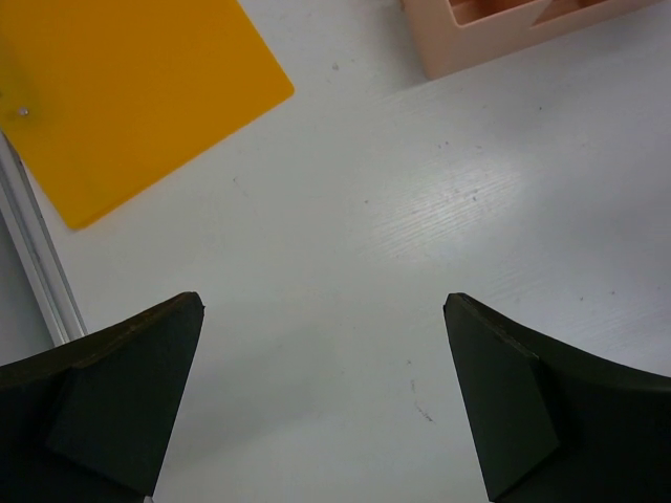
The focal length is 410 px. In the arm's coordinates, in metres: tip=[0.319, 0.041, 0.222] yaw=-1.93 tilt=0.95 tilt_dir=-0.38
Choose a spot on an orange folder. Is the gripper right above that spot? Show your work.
Orange folder: pixel (120, 89)
Going straight down, the gripper lands at: (326, 290)
Offset right in the picture ≈ -0.192 m
Offset up in the picture ≈ 0.188 m
Picture right, in the arm's axes = (cos(yaw), sin(yaw)) = (cos(-1.93), sin(-1.93)) = (-0.352, -0.936)
Picture up, in the arm's axes = (-sin(yaw), cos(yaw)) = (0.936, -0.352)
Move = offset right · picture right + offset up · picture up = -0.192 · (-0.352, -0.936) + 0.188 · (0.936, -0.352) = (0.244, 0.114) m
New position = tip + move = (0.319, 0.041) + (0.244, 0.114) = (0.563, 0.155) m
Distance to move = √(0.244² + 0.114²) = 0.269 m
Lined up (within 0.02 m)? 0.269 ≥ 0.02, so no
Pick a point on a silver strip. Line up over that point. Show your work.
Silver strip: pixel (19, 209)
Going straight down, the gripper lands at: (326, 290)
Offset right in the picture ≈ -0.294 m
Offset up in the picture ≈ 0.079 m
Picture right, in the arm's axes = (cos(yaw), sin(yaw)) = (cos(-1.93), sin(-1.93)) = (-0.352, -0.936)
Picture up, in the arm's axes = (-sin(yaw), cos(yaw)) = (0.936, -0.352)
Move = offset right · picture right + offset up · picture up = -0.294 · (-0.352, -0.936) + 0.079 · (0.936, -0.352) = (0.177, 0.247) m
New position = tip + move = (0.319, 0.041) + (0.177, 0.247) = (0.496, 0.288) m
Distance to move = √(0.177² + 0.247²) = 0.304 m
Lined up to begin with (within 0.02 m)? 0.304 ≥ 0.02, so no
